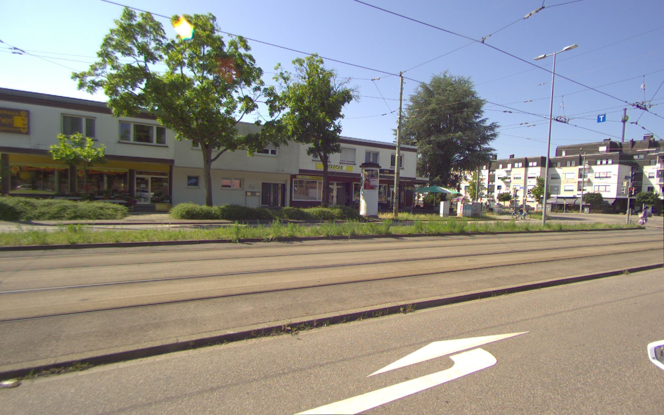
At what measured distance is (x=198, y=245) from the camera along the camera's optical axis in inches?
375

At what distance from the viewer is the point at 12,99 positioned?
67.9 feet

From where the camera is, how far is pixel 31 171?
84.3ft

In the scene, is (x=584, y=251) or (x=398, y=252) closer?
(x=398, y=252)

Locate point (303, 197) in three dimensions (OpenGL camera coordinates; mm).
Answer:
(-3048, 1135, -32997)

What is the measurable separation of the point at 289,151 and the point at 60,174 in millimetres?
18742

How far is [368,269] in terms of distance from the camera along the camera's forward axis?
7307mm

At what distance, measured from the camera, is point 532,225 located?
19.2m

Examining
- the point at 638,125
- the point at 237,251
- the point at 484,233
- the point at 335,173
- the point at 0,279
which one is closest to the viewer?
the point at 0,279

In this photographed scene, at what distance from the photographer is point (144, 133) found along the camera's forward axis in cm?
3076

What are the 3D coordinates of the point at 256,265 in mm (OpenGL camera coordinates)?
(-1631, -1127, -7150)

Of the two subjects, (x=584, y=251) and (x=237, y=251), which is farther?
(x=584, y=251)

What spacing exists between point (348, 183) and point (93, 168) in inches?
856

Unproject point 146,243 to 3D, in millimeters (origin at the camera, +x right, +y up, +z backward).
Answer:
(-5099, -873, -9244)

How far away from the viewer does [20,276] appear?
5.71 meters

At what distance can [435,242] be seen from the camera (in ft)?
39.7

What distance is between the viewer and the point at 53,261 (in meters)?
6.90

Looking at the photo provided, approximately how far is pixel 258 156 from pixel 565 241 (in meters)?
22.1

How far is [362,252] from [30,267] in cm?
708

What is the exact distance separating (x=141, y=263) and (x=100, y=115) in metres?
21.1

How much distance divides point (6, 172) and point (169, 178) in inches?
376

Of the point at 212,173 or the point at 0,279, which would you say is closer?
the point at 0,279

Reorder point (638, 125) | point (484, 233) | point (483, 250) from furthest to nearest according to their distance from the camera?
point (638, 125), point (484, 233), point (483, 250)
